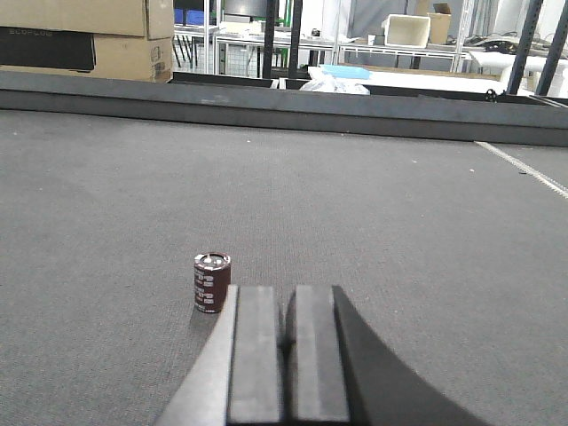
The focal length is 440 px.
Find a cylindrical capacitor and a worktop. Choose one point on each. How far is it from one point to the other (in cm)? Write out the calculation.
Cylindrical capacitor: at (211, 282), depth ≈ 36.5 cm
Worktop: at (399, 221), depth ≈ 56.6 cm
Difference in the image plane ≈ 21.5 cm
Depth difference = 56.6 − 36.5 = 20.1 cm
Distance = √(difference in the image plane² + depth difference²) = √(21.5² + 20.1²) = 29.4 cm
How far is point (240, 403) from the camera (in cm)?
7.5
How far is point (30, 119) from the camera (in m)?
0.903
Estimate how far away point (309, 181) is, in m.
0.681
